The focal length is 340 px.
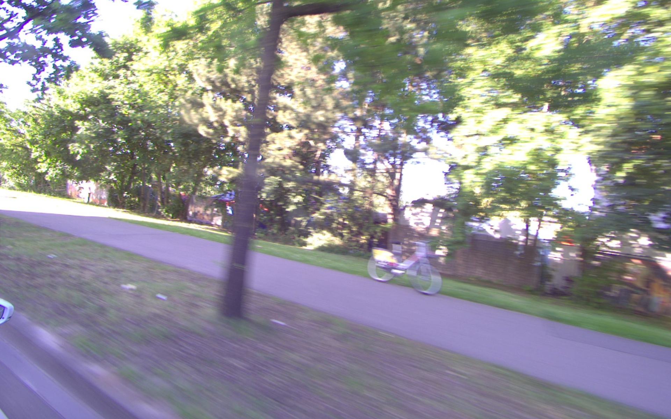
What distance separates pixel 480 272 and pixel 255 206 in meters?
12.4

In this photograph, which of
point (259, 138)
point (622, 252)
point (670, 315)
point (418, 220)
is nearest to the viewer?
point (259, 138)

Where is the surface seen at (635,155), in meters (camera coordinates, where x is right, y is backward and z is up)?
(6.52, -7.54, 1.33)

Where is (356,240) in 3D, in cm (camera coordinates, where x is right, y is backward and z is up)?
(102, -1786, -109)

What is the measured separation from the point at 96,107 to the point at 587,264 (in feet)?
82.4

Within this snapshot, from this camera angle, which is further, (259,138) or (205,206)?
(205,206)

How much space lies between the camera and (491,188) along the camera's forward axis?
9244 millimetres

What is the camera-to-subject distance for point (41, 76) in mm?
11669

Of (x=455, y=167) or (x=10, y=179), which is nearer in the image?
(x=455, y=167)

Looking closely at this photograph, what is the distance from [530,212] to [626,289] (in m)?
5.13

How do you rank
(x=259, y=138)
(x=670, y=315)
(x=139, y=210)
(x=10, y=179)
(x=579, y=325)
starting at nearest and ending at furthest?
(x=259, y=138), (x=579, y=325), (x=670, y=315), (x=139, y=210), (x=10, y=179)

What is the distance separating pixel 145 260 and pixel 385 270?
4953 millimetres

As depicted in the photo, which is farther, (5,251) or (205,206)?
(205,206)

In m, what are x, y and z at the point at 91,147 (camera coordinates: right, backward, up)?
(-14.03, -19.72, 3.91)

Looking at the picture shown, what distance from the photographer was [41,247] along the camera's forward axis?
695 centimetres

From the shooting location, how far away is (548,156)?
9410 mm

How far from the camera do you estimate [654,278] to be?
1124 cm

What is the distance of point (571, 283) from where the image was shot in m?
14.6

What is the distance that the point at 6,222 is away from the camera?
372 inches

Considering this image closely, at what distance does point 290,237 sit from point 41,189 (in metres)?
30.5

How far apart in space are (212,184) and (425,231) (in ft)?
35.9

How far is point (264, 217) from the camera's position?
19268 millimetres

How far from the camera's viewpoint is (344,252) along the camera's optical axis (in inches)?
644
